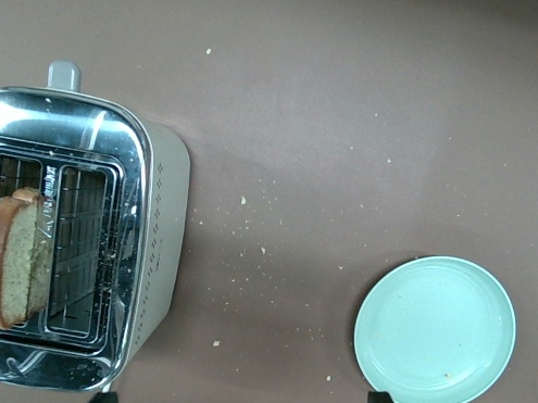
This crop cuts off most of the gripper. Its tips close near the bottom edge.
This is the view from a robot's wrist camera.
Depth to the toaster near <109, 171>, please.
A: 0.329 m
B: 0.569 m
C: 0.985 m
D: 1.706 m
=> A
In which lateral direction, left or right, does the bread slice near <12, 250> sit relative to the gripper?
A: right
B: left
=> B
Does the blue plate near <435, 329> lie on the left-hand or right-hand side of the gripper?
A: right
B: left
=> A
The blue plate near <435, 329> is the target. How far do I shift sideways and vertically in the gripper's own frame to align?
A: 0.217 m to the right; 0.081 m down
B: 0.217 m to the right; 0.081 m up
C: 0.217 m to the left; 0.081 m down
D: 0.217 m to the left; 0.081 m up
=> A
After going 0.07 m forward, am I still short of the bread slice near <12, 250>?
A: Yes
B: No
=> A
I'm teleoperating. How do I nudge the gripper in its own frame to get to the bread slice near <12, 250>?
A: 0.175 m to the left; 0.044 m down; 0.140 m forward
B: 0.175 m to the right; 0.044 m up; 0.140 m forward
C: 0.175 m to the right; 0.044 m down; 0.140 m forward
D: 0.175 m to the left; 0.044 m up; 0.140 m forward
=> D
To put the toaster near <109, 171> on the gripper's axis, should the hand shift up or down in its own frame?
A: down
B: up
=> B
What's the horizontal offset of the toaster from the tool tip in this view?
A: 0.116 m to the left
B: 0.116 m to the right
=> A
